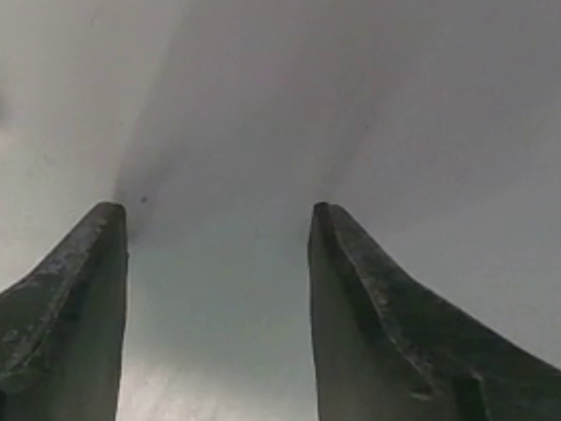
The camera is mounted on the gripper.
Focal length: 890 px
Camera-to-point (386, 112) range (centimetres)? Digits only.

15.0

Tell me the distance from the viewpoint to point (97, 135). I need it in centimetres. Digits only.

14.8

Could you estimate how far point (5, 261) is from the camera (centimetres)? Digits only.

15.3

